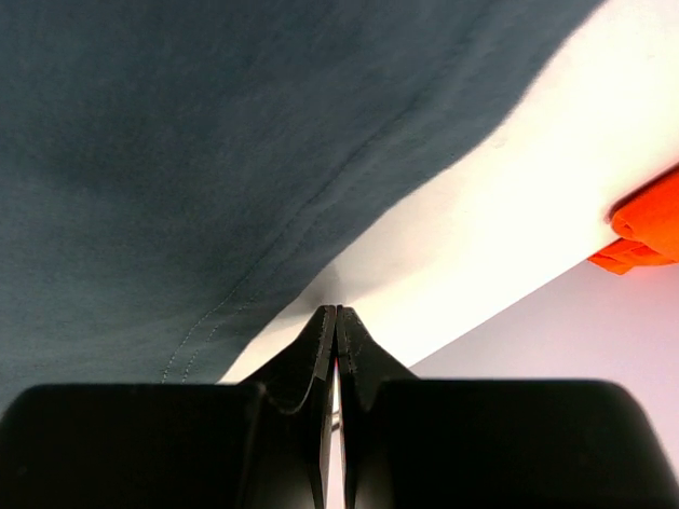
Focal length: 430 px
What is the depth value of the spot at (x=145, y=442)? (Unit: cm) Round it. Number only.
3
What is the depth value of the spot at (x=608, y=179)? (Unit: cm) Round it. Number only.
16
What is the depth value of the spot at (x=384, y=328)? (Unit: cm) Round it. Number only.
21
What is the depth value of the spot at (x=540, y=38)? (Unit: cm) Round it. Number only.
8
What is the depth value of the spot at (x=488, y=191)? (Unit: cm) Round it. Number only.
12
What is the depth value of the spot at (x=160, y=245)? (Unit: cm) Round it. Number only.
8
